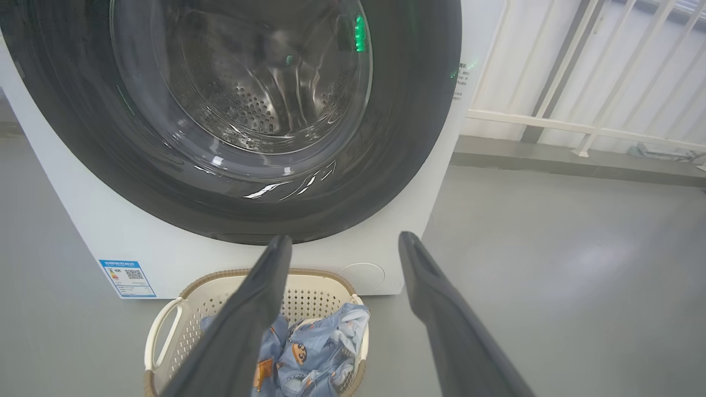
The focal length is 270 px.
> How far does the camera sit from the white railing near x=578, y=129? Measure in m.
About 1.300 m
> Which is closer: the surface at x=597, y=80, the surface at x=188, y=117?
The surface at x=188, y=117
> Quick one: depth of the perforated drum near x=242, y=105? Measure in m.
About 0.386 m
> Does the surface at x=320, y=53 appear closer to the camera than the surface at x=584, y=276 in this picture?
Yep
> From the white railing near x=578, y=129, how far is the surface at x=320, y=53? Measure in m.
About 1.496 m
> Report the depth value at the surface at x=646, y=216. Measure in m.
About 1.071 m
